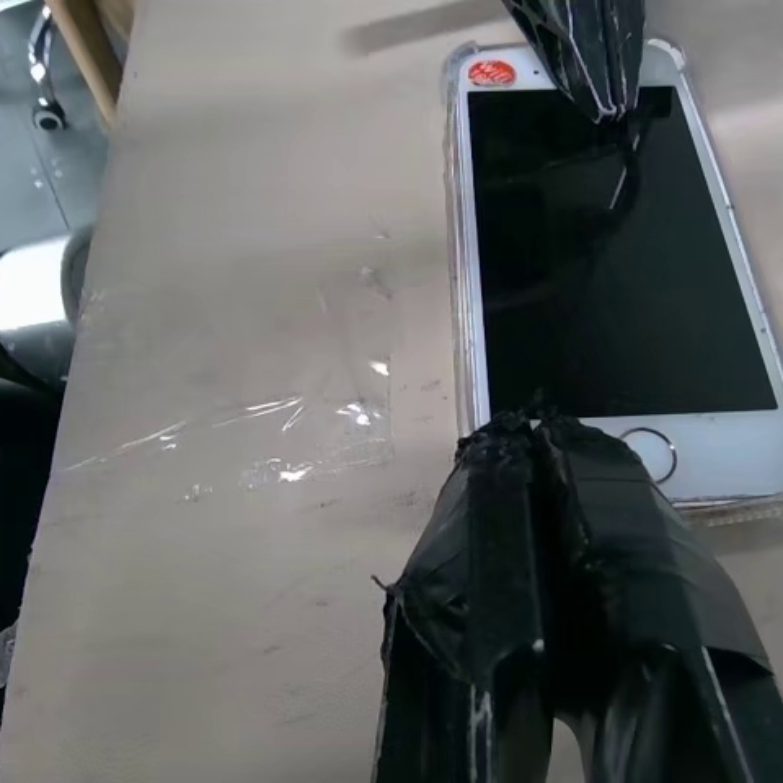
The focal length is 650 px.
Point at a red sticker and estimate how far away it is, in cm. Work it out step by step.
Location: (490, 74)
Edge pixels: (468, 72), (516, 72)
Apparent span = 516 - 468 = 48 px
Real span ≈ 1.2 cm
Depth = focal length · real span / apparent span = 650 · 1.2 / 48 = 16.2 cm
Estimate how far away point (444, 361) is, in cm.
12.5
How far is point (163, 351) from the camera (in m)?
0.133
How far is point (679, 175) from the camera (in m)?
0.139
